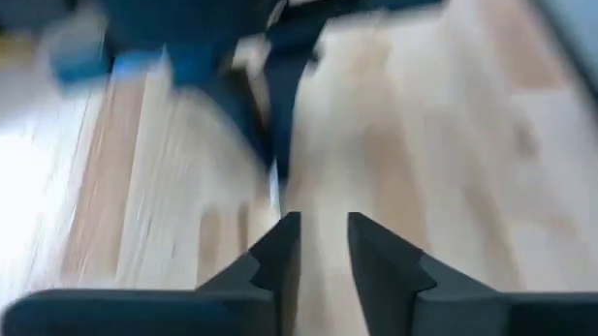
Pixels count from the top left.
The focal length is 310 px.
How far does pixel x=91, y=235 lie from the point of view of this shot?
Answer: Pixel x=91, y=235 sits about 6.9 inches away.
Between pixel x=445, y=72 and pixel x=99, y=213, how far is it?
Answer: Around 10.0 inches, point to point.
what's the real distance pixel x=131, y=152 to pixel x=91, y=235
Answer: roughly 2.2 inches
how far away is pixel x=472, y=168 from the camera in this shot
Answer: Somewhere near 7.9 inches.
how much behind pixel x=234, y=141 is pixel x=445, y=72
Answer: It's 1.2 inches deeper.
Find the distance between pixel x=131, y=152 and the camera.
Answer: It's roughly 7.8 inches from the lens.
